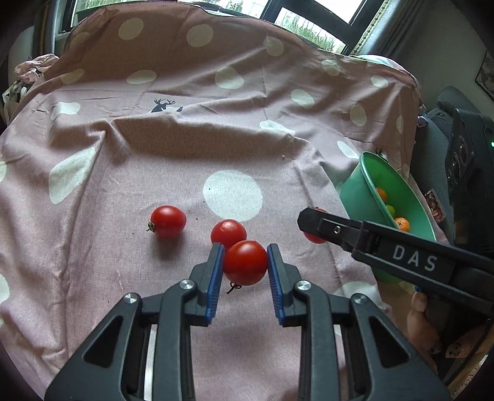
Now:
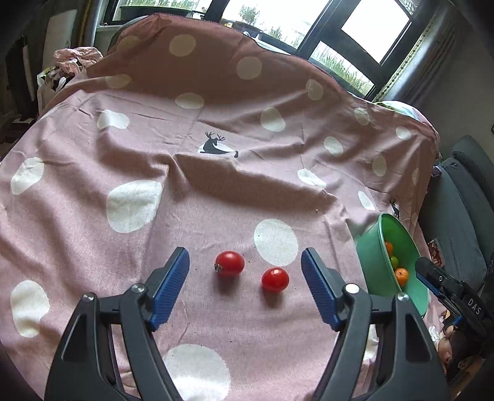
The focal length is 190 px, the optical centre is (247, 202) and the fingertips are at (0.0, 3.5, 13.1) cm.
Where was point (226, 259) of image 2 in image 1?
[161, 215]
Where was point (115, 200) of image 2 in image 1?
[55, 174]
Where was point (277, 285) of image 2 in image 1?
[230, 241]
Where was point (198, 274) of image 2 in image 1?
[135, 239]
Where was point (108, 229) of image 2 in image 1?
[48, 203]
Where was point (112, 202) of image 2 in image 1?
[53, 177]
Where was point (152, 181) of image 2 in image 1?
[88, 148]
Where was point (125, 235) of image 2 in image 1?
[59, 204]
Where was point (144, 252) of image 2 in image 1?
[71, 216]
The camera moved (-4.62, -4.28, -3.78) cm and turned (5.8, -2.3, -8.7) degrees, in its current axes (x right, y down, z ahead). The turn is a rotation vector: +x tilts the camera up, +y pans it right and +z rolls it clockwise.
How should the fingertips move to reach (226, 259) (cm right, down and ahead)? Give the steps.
In image 1: (161, 215)
Lens distortion: too large to triangulate
Estimated depth: about 18.1 cm
Right of the camera: about -2.1 cm
Down from the camera: about 5.7 cm
Offset = (right, down, depth) - fingertips = (-2.1, 5.7, 18.1) - (0.0, 3.5, 13.1) = (-2.1, 2.2, 5.0) cm
Between the fingers? no
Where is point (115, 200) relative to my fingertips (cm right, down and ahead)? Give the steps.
In image 1: (55, 174)
Lens distortion: too large to triangulate
Estimated depth: about 16.4 cm
Right of the camera: about -13.8 cm
Down from the camera: about -0.2 cm
Offset = (right, down, depth) - fingertips = (-13.8, -0.2, 16.4) - (0.0, 3.5, 13.1) = (-13.8, -3.7, 3.3) cm
Between the fingers? no
